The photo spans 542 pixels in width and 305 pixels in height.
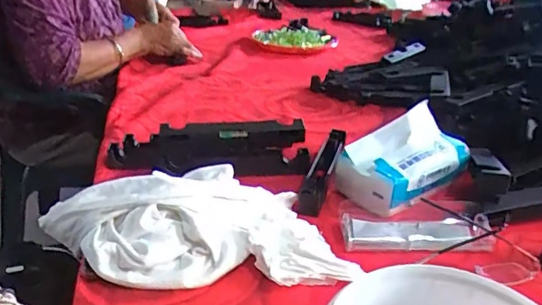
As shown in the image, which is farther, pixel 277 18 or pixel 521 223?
pixel 277 18

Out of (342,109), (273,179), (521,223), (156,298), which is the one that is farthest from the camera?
(342,109)

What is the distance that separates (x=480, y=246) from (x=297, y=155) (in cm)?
24.9

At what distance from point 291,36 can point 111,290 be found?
34.99 inches

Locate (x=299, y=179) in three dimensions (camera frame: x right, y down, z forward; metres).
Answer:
(0.038, 0.035, 0.644)

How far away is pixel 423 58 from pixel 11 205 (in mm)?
919

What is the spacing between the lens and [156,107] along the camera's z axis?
82.5 cm

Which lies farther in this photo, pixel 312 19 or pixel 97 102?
pixel 312 19

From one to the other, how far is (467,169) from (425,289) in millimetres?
285

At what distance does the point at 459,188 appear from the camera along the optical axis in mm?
615

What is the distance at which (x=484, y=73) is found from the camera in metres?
0.827

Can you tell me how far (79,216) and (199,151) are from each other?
0.195m

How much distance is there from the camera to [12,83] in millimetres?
892

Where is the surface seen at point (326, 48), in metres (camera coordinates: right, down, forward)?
(0.131, -0.243, 1.146)

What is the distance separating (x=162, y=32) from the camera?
1.045m

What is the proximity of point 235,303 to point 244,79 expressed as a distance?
0.664 meters

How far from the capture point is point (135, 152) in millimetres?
654

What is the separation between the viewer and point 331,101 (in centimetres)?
92.1

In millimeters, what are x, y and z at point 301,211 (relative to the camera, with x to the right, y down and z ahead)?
(35, 69, 569)

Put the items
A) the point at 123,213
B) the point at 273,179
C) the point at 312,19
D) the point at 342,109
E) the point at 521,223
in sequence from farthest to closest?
the point at 312,19 > the point at 342,109 > the point at 273,179 > the point at 521,223 > the point at 123,213

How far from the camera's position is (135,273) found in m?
0.444

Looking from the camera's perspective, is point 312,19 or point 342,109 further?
point 312,19

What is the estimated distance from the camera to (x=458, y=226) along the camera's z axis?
523 millimetres
